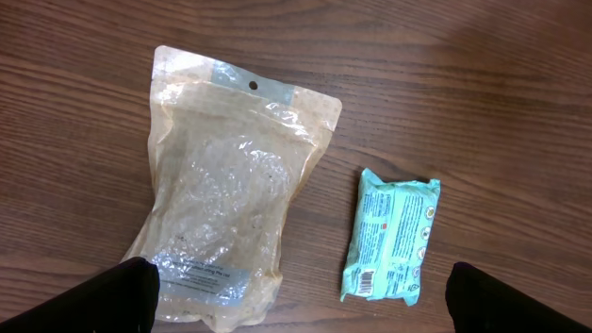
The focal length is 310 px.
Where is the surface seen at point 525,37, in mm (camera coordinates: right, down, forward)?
(234, -132, 307)

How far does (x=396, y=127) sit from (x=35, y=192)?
32.9cm

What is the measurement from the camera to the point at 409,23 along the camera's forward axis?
29.2cm

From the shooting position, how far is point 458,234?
0.314 meters

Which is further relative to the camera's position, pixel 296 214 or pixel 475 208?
pixel 475 208

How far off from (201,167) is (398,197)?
0.171 metres

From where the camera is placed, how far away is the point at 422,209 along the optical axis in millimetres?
277

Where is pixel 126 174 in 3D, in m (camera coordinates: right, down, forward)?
(-0.149, 0.007, 0.270)

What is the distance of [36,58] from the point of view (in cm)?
25.4

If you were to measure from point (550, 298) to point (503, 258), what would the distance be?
0.252 ft

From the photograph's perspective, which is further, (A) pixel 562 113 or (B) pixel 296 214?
(A) pixel 562 113

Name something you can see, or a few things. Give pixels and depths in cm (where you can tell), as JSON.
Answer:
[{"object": "teal packet", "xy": [391, 237], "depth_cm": 27.9}, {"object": "clear pouch", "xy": [223, 196]}]

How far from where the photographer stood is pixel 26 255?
26.5 cm

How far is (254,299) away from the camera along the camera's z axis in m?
0.263

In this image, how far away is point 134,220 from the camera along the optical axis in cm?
27.3

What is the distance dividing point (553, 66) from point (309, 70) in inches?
10.17

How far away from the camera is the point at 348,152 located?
0.962 ft

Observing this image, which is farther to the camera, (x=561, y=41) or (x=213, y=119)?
(x=561, y=41)
